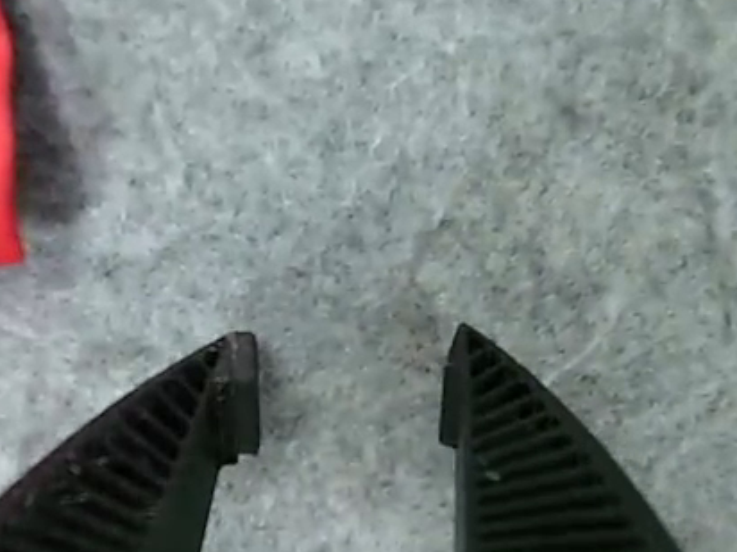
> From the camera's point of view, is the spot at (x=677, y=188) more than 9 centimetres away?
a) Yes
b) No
a) Yes
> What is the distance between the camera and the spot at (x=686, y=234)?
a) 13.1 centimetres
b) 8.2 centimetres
a) 13.1 centimetres
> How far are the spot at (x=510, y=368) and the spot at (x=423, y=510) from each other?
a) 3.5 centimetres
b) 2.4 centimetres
a) 3.5 centimetres
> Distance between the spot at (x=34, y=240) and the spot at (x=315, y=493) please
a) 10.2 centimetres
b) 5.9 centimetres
b) 5.9 centimetres
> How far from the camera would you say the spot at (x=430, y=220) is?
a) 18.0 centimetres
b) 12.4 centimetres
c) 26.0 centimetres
b) 12.4 centimetres
